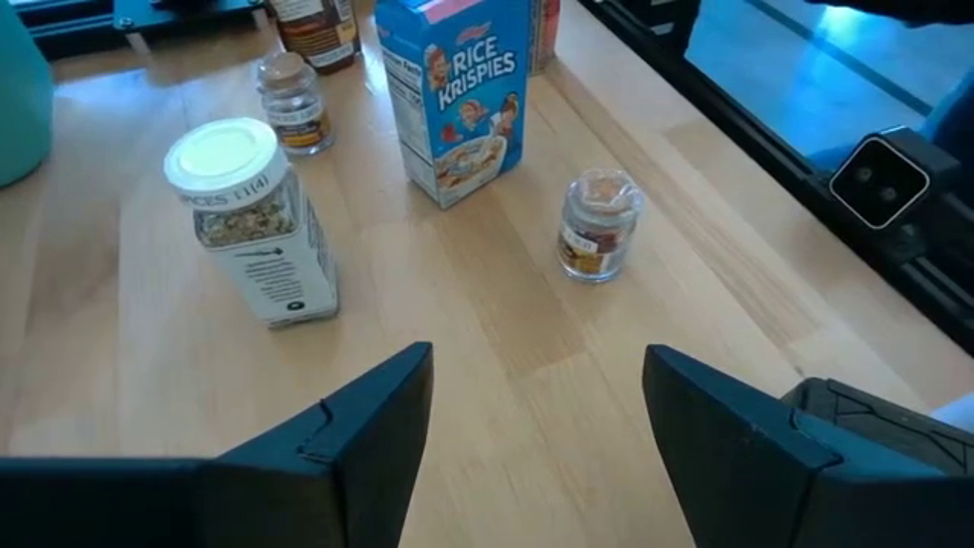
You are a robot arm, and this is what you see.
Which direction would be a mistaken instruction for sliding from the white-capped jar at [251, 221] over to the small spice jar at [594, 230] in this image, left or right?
Left.
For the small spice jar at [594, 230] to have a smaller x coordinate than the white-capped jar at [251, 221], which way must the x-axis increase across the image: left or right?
Left.
